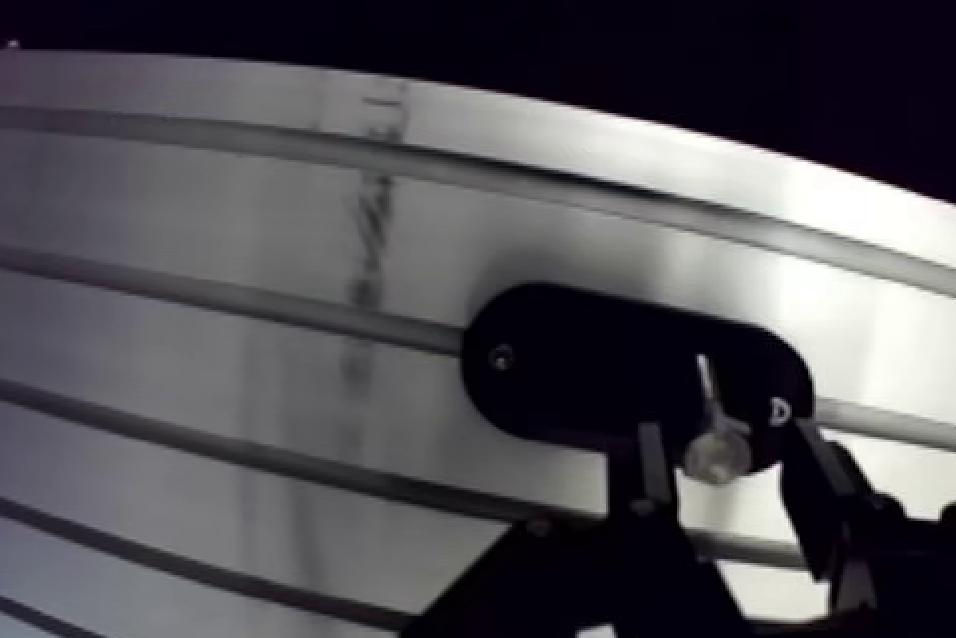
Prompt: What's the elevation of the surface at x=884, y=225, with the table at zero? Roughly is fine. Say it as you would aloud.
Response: zero inches

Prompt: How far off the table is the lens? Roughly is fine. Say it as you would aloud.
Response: nine inches

